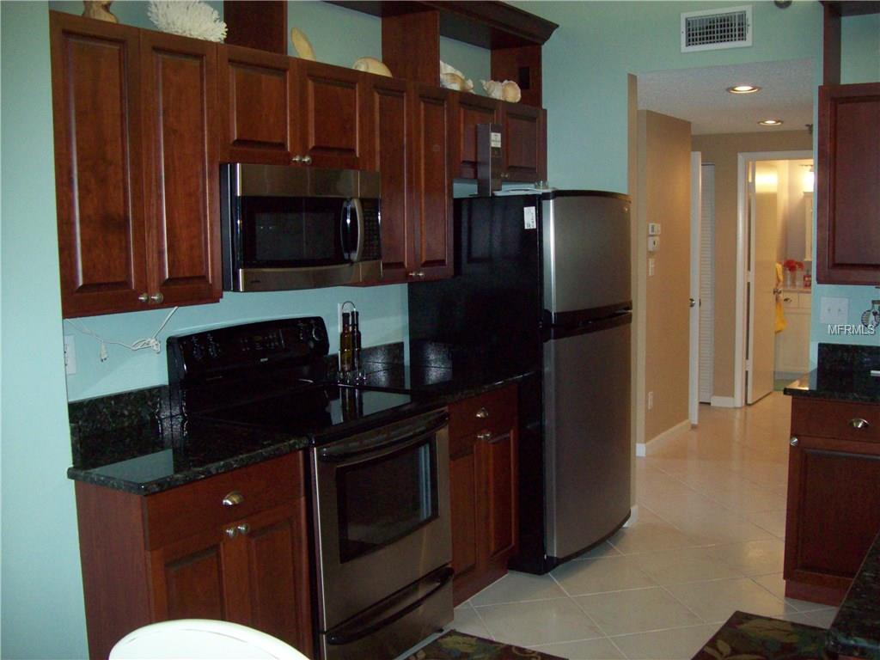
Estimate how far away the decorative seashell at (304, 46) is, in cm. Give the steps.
Endpoints: (295, 27), (307, 60)
Real size ≈ 13.0 cm
Apparent size = √((307 - 295)² + (60 - 27)²) = 35 px
Focal length ≈ 910 px
Distance = focal length × real size / apparent size = 910 × 13.0 / 35 = 338.0 cm
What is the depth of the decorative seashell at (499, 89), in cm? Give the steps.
Endpoints: (482, 86), (521, 93)
Real size ≈ 19.0 cm
Apparent size = √((521 - 482)² + (93 - 86)²) = 40 px
Distance = focal length × real size / apparent size = 910 × 19.0 / 40 = 432.2 cm
